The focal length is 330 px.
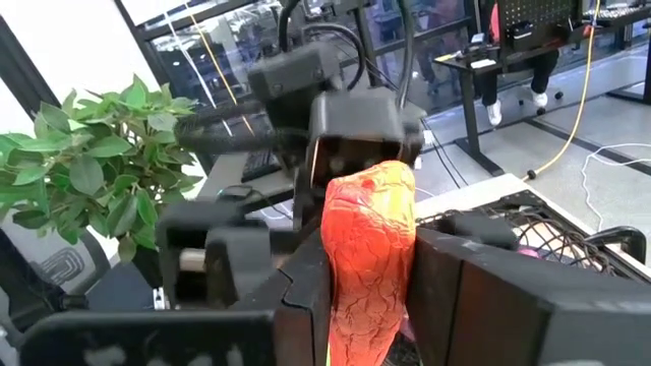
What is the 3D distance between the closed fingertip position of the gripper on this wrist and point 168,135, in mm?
326

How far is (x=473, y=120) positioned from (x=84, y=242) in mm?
2684

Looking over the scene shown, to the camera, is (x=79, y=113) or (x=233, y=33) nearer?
(x=79, y=113)

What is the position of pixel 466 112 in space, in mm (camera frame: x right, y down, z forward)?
(1060, -556, 2588)

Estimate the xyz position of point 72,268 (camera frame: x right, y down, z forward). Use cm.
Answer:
(-122.9, 40.8, 154.3)

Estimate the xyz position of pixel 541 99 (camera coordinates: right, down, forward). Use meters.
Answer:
(1.869, -0.747, 2.912)

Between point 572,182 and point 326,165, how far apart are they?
2.36 metres

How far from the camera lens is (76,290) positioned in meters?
1.53

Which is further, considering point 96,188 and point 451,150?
point 451,150

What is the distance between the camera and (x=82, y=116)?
31.4 cm

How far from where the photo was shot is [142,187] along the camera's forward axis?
0.37 meters

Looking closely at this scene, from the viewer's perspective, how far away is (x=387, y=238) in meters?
0.09

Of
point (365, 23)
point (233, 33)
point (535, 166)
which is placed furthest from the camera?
point (233, 33)

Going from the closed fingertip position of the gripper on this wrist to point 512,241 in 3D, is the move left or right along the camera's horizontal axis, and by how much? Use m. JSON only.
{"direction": "right", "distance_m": 0.080}

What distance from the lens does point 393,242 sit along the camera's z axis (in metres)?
0.09

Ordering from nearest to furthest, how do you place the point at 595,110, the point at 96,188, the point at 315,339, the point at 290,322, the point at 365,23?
the point at 290,322
the point at 315,339
the point at 96,188
the point at 365,23
the point at 595,110

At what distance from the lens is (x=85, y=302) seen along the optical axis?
2.200 feet

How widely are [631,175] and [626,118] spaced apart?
2.795 feet

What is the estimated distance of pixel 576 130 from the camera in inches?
98.81

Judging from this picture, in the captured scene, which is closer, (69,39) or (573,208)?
(573,208)

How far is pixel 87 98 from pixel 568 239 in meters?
0.70

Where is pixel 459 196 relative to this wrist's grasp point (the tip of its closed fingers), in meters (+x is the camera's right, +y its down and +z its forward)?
(0.280, 0.013, 0.642)

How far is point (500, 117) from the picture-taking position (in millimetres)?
2995

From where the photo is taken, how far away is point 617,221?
162.8cm

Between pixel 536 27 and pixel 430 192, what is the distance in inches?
46.69

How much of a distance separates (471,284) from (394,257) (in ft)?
0.09

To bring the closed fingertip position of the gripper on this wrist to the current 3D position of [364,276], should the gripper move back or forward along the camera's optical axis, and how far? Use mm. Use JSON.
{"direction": "back", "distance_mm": 20}
